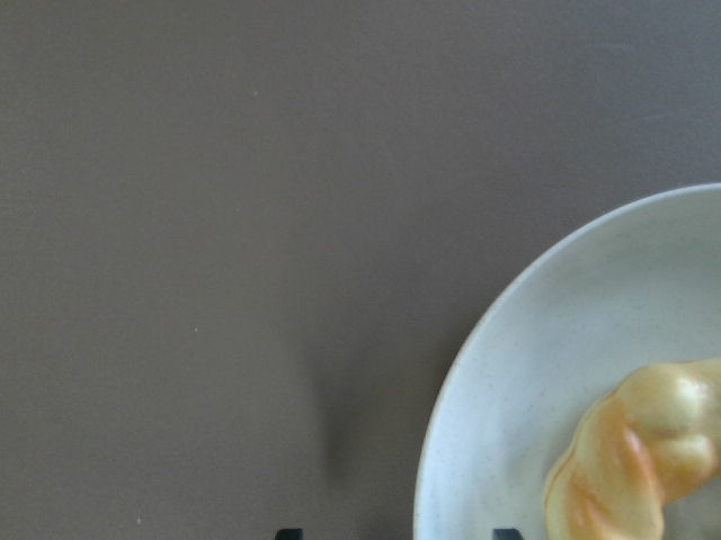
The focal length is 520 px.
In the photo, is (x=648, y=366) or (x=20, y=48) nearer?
(x=648, y=366)

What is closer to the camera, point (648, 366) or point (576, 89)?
point (648, 366)

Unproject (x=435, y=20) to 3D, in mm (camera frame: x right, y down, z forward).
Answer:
(27, -92, 190)

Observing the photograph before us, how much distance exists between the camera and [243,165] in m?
0.184

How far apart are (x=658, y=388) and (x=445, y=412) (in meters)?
0.063

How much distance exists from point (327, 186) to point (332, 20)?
6.0cm

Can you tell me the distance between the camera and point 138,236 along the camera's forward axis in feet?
0.595

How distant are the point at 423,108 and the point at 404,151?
17mm

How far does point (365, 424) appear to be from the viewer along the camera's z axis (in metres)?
0.180

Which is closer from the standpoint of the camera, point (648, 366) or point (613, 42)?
point (648, 366)

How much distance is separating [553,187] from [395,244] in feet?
0.197

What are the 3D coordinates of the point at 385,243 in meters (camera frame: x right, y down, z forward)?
(0.009, -0.010, 0.184)

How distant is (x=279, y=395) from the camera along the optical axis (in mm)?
179

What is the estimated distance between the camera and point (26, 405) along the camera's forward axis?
0.177m

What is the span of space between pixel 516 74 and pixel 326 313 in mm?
110

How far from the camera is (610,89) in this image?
0.190m

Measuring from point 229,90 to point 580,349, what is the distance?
150 mm

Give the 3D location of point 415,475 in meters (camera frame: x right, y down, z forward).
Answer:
(0.019, 0.069, 0.179)

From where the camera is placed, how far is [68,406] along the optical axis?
0.580ft

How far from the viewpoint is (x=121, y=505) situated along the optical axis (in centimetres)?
17.5

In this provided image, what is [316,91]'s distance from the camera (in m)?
0.186
